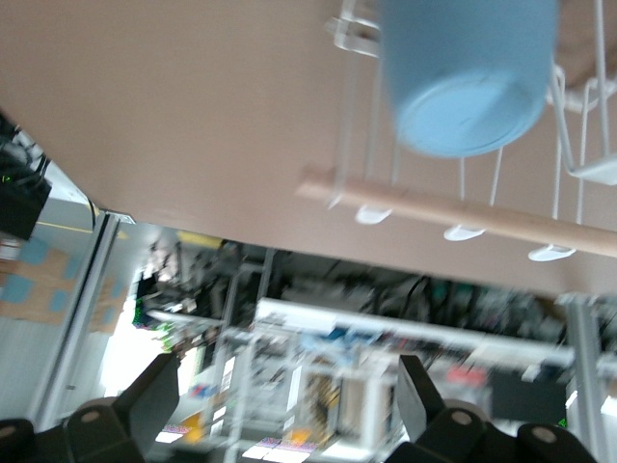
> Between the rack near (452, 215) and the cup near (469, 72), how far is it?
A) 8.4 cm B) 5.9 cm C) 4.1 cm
A
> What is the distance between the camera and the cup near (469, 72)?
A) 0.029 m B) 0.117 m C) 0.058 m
B
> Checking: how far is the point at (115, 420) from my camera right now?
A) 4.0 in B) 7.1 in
A
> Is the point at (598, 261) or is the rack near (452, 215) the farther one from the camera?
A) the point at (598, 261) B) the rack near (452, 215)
A
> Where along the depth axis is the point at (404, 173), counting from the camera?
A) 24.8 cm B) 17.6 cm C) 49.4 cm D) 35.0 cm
C
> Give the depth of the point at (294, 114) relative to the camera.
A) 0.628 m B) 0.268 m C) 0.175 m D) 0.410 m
D
